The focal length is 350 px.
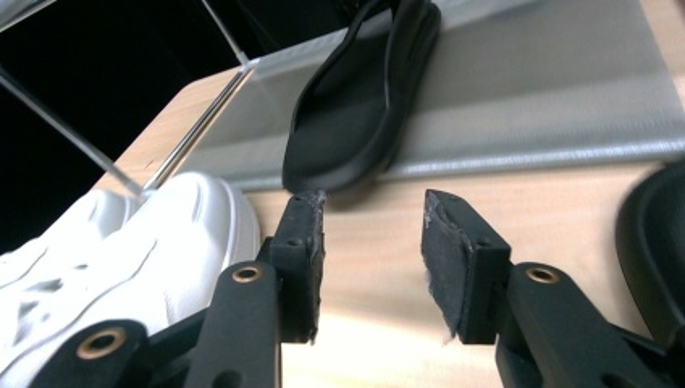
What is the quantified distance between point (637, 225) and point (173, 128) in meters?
0.530

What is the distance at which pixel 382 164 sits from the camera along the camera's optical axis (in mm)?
219

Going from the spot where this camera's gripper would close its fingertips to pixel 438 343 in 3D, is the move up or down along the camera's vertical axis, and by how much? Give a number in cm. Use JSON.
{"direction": "down", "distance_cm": 6.3}

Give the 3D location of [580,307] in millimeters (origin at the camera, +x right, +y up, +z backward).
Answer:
(40, -19, -59)

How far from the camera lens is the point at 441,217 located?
90 mm

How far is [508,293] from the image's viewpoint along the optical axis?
0.069 metres

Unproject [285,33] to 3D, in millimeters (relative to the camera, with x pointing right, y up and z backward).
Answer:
(-268, 757, -1651)

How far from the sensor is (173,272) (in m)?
0.195

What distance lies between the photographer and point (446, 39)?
0.331m

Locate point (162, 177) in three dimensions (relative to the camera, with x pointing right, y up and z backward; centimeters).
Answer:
(-20.7, 1.9, -40.3)

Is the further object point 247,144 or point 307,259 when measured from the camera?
point 247,144

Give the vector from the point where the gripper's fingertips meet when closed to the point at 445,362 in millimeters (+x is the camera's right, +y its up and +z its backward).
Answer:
(37, -69, -43)

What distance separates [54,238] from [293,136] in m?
0.212

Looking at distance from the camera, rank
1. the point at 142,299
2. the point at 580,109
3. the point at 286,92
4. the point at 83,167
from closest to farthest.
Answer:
the point at 142,299 → the point at 580,109 → the point at 286,92 → the point at 83,167

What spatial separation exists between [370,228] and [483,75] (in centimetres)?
15.4

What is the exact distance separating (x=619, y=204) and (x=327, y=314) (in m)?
0.158

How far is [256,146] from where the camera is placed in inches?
13.74

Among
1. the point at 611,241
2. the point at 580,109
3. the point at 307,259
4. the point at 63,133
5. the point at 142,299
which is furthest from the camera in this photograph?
the point at 63,133

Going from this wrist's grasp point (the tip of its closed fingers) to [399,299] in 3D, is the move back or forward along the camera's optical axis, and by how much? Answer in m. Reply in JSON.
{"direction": "forward", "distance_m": 0.072}

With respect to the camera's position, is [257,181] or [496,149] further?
[257,181]

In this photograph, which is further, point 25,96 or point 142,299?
point 25,96

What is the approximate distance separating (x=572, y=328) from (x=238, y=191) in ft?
0.811

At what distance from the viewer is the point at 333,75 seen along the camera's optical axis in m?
0.321

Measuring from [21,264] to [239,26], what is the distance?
4.928ft

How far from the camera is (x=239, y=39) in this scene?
60.60 inches

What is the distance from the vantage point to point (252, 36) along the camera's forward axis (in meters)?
1.571

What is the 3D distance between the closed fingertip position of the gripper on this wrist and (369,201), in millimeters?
129
